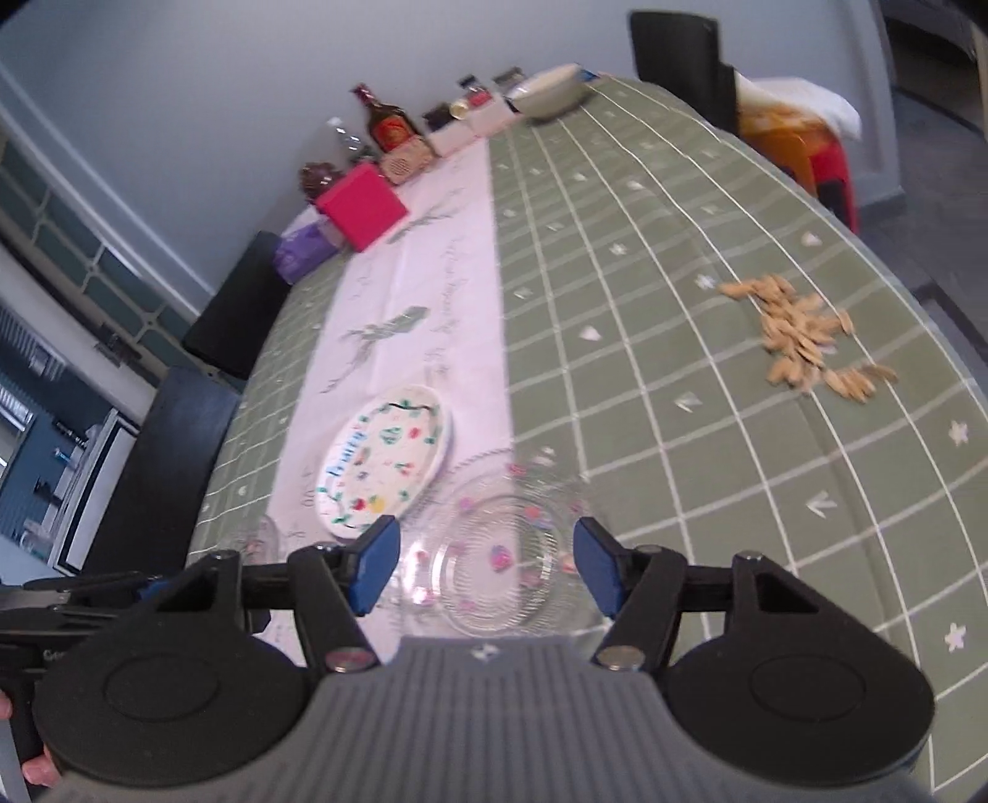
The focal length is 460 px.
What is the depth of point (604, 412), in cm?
30.1
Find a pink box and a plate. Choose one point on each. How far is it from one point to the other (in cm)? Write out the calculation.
Pink box: pixel (362, 202), depth ≈ 72.7 cm
Plate: pixel (389, 453), depth ≈ 38.9 cm
Gap across the image ≈ 42.6 cm
Depth gap = 72.7 − 38.9 = 33.8 cm
Distance = √(gap across the image² + depth gap²) = √(42.6² + 33.8²) = 54.4 cm
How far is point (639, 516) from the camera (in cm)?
24.6
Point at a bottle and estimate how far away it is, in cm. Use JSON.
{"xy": [389, 126], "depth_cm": 88.3}
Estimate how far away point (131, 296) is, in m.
1.377
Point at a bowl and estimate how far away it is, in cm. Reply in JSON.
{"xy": [557, 90], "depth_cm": 64.6}
